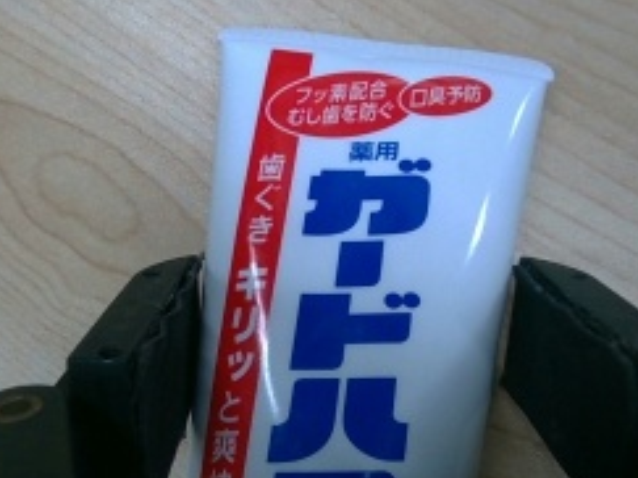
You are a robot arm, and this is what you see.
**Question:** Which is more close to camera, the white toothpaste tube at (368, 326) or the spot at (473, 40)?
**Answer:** The white toothpaste tube at (368, 326)

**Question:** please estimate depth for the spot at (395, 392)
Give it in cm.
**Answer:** 8.5 cm

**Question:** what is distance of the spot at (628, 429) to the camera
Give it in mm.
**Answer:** 66 mm

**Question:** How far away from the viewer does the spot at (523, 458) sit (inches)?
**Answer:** 4.2 in

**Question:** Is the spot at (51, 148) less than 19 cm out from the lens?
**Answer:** Yes

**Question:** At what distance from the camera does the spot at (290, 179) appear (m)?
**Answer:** 0.096 m

